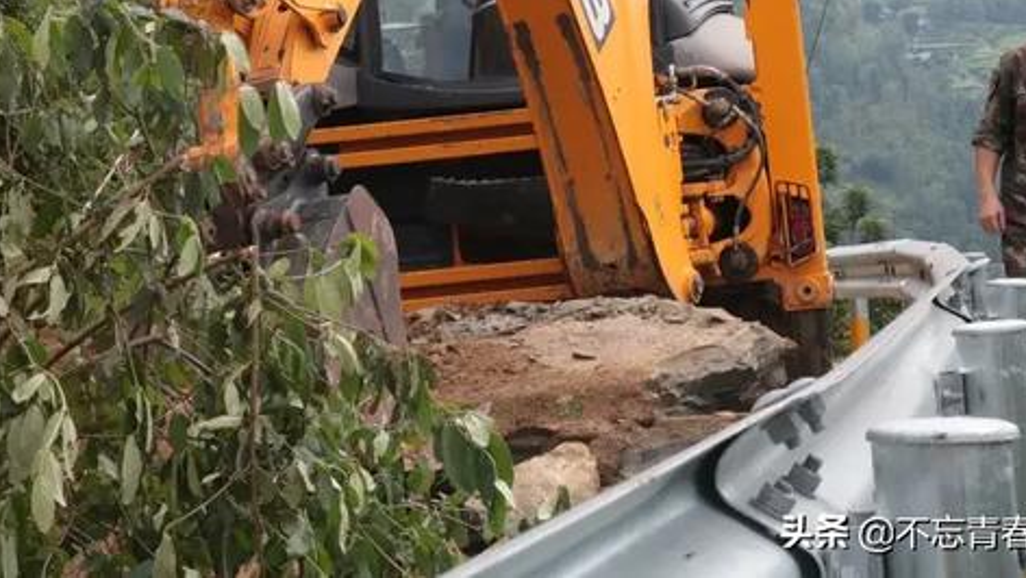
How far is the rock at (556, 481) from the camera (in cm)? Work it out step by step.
Opposite edges: (513, 499), (597, 461)
Actual span ≈ 22.6 cm
Apparent span = sqrt((597 - 513)^2 + (499 - 461)^2) = 92 px
Focal length ≈ 2130 px
Depth = focal length * actual span / apparent span = 2130 * 22.6 / 92 = 523.2 cm
